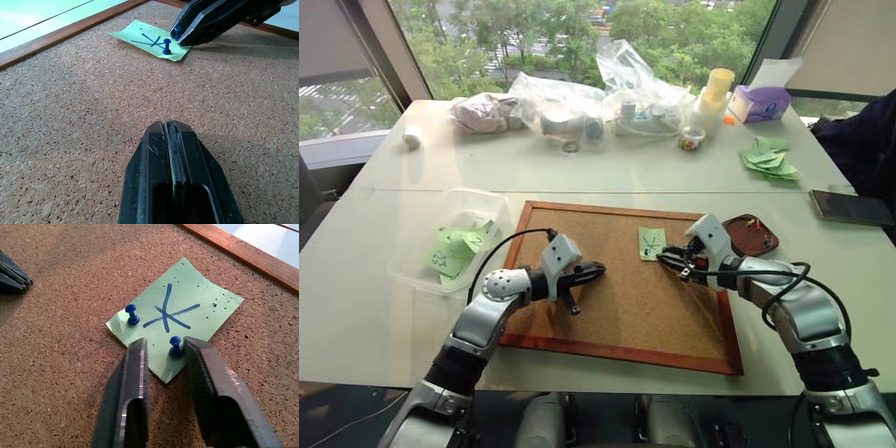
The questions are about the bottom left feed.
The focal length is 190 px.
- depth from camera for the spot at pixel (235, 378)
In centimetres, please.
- 6.5 cm
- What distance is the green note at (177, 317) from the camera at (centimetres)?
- 11.8 cm
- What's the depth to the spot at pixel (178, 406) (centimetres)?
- 9.2 cm
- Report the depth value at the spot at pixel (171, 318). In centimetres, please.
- 11.8 cm
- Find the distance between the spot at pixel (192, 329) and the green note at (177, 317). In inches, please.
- 0.5 in
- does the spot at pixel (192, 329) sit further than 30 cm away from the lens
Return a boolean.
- false
